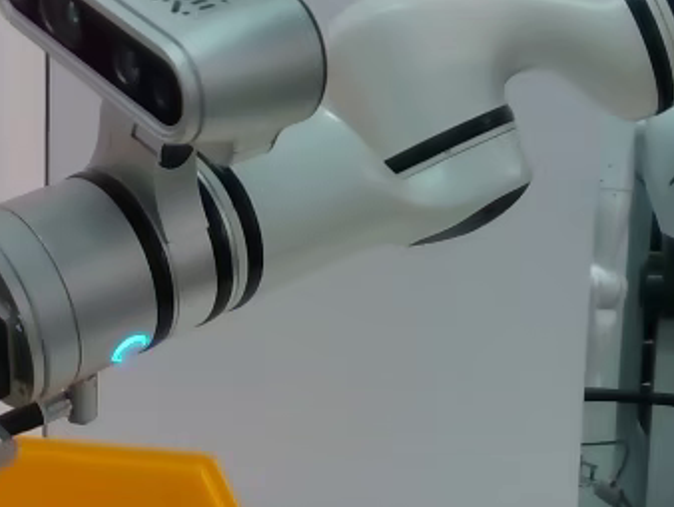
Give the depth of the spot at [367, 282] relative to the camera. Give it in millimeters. 862
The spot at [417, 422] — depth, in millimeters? 862
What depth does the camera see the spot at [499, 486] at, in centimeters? 85.7
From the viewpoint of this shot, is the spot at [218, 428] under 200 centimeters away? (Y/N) Y
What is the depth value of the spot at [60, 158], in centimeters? 90.0
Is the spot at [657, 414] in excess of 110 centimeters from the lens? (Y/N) Y
